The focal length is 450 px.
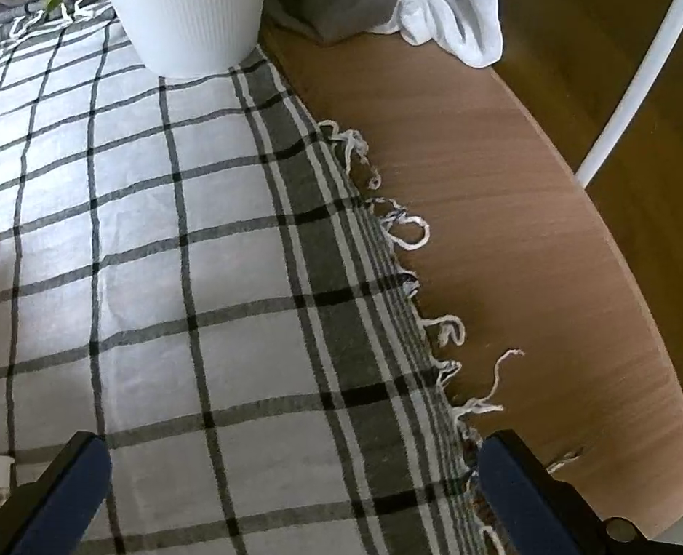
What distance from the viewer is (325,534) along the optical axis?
181mm

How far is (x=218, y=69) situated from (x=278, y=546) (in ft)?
1.136

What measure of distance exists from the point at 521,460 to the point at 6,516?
0.109m

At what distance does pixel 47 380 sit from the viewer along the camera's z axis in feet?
0.663

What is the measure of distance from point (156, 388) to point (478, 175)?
0.252 metres

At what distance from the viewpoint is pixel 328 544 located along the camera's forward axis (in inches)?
7.04

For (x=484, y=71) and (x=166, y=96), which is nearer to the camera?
(x=166, y=96)

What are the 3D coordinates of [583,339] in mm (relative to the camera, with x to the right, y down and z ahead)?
(152, 36, 249)

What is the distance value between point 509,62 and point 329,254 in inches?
10.55

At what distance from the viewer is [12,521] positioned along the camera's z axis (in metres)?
0.058

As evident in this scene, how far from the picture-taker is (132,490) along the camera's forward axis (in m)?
0.181

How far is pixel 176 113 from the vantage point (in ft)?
1.013

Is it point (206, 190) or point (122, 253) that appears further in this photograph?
point (206, 190)

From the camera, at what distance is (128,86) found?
32.8 cm

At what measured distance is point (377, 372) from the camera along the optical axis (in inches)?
8.75

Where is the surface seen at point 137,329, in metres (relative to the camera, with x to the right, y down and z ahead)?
(-0.109, 0.027, 0.222)

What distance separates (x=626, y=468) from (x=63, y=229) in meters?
0.383

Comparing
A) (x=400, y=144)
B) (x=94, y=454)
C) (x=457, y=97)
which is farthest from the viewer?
(x=457, y=97)

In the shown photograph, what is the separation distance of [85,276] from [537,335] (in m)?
0.271

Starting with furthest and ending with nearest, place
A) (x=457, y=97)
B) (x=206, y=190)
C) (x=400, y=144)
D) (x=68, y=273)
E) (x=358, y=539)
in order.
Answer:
(x=457, y=97), (x=400, y=144), (x=206, y=190), (x=68, y=273), (x=358, y=539)

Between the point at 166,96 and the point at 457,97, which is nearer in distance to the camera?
the point at 166,96

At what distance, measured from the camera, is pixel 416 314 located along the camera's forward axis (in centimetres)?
23.6

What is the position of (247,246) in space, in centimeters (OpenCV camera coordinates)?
(-5.3, -1.8, 25.3)
